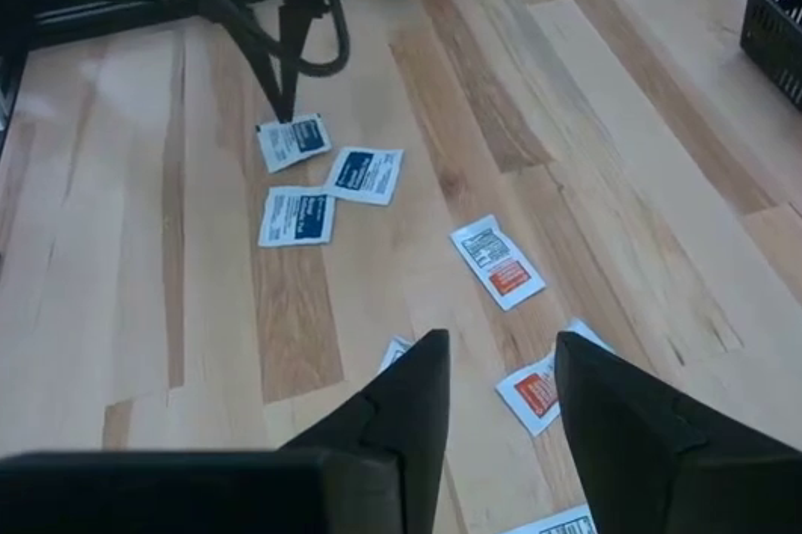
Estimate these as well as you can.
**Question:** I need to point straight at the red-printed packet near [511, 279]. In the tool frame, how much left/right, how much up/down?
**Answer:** right by 2.2 centimetres, then down by 5.8 centimetres

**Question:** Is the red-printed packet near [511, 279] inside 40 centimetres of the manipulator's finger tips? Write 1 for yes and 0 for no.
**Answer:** 1

